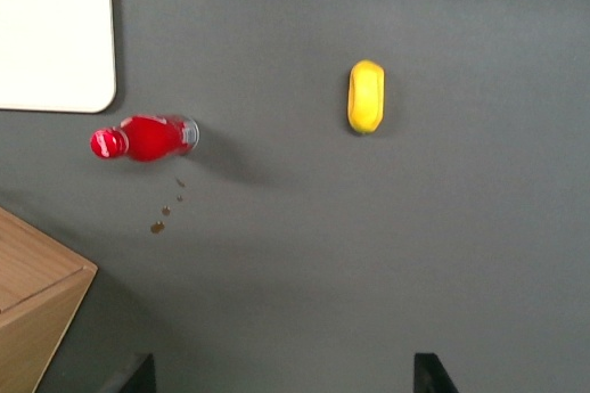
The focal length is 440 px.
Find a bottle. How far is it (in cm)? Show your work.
Location: (144, 137)
Opposite edges: (144, 115), (144, 161)
Size in the image = 161 - 115 = 46 px
Real size ≈ 4.9 cm
Depth = focal length · real size / size in the image = 440 · 4.9 / 46 = 46.9 cm
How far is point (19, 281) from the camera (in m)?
0.514
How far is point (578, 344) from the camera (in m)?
0.597
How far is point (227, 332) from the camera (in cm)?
63.3
